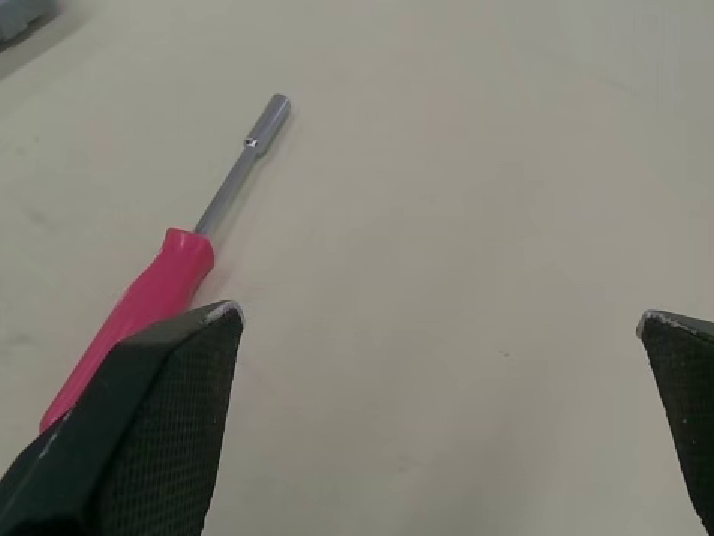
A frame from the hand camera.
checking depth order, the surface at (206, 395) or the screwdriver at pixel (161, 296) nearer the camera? surface at (206, 395)
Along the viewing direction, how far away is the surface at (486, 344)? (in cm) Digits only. 19.8
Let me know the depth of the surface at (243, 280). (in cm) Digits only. 21.8
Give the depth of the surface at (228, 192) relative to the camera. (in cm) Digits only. 23.7
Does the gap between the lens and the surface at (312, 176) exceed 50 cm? No
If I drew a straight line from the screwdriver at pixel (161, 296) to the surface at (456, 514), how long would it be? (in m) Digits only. 0.118
